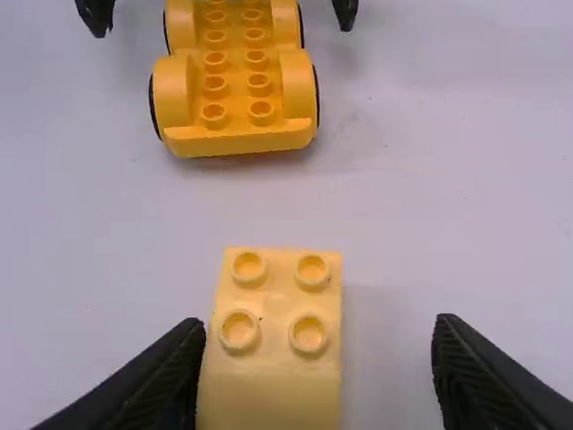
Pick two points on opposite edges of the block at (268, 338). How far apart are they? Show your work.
Actual size ≈ 3.0 cm
Opposite edges: (207, 338), (341, 338)
Size in the image = 341 - 207 = 134 px
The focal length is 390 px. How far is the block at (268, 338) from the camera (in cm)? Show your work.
Depth = focal length · actual size / size in the image = 390 · 3.0 / 134 = 8.7 cm
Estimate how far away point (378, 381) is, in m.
0.106
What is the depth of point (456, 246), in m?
0.133
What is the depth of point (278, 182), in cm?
14.7
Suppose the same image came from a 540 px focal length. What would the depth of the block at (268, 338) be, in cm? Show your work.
Depth = focal length · actual size / size in the image = 540 · 3.0 / 134 = 12.1 cm
